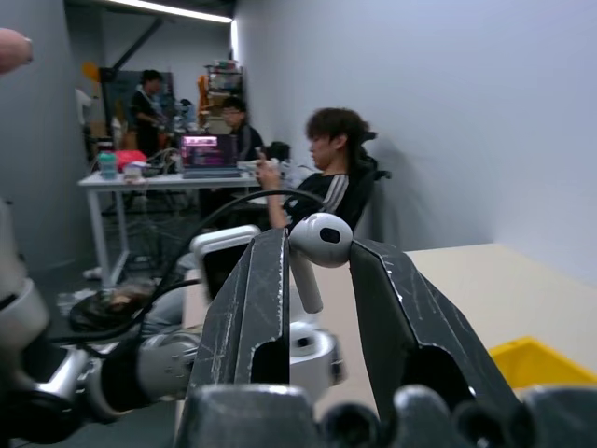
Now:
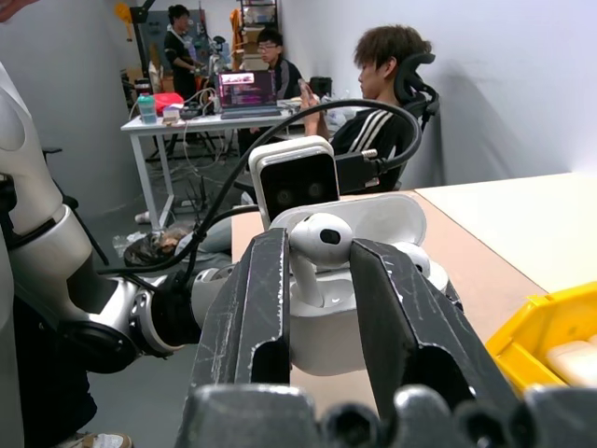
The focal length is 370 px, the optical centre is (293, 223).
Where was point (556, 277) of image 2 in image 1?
hidden
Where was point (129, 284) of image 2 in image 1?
[79, 352]
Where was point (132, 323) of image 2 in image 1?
[81, 390]
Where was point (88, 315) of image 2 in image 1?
[36, 385]
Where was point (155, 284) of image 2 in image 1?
[106, 351]
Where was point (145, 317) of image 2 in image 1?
[94, 384]
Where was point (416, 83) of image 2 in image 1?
[366, 155]
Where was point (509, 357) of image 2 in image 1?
hidden
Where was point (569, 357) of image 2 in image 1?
hidden
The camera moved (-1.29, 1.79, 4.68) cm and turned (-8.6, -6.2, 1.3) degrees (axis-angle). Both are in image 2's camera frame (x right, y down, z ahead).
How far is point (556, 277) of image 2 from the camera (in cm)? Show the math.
Match in image 1: hidden, so can't triangulate
Depth by eye ≈ 47.8 cm
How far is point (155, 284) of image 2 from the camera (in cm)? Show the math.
Match in image 1: (106, 351)
Lens distortion: small
With the camera's turn undone = (106, 351) rotated by (8.6, 6.2, -1.3) degrees = (162, 291)
Disparity in x = 162 − 155 = 7 px, too small to triangulate
Depth by eye ≈ 30.9 cm
